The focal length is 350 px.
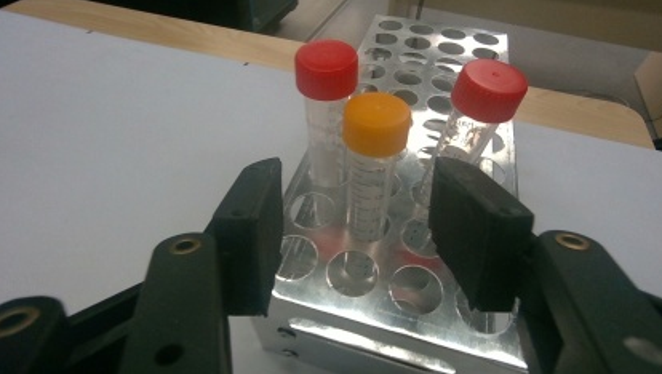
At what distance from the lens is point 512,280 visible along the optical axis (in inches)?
3.07

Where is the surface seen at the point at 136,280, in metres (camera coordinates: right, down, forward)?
(-0.113, 0.055, 0.202)

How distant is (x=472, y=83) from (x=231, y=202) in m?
0.079

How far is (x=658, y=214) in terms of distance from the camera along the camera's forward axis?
0.811ft

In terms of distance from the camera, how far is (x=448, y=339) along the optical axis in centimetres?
11.5

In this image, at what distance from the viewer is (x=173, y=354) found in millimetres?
49

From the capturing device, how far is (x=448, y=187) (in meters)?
0.092

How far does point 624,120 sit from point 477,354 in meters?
0.370

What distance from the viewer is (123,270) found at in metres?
0.206

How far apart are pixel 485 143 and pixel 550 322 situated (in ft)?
0.226

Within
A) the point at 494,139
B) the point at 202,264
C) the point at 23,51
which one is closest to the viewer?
the point at 202,264

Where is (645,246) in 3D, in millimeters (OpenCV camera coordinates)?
(209, 40, 228)

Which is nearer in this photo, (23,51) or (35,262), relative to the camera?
(35,262)

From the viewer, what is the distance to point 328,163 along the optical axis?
0.471ft

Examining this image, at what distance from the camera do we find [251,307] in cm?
8.1

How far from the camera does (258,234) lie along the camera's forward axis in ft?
0.250

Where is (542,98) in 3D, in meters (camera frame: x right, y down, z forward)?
(0.230, -0.096, 0.374)

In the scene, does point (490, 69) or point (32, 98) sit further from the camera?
point (32, 98)

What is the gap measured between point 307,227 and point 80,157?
8.83 inches

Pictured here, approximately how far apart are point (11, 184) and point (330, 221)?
0.818 ft

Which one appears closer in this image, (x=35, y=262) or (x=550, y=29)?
(x=35, y=262)

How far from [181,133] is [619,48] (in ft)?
8.039

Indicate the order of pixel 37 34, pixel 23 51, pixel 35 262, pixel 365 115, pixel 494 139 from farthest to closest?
1. pixel 37 34
2. pixel 23 51
3. pixel 35 262
4. pixel 494 139
5. pixel 365 115
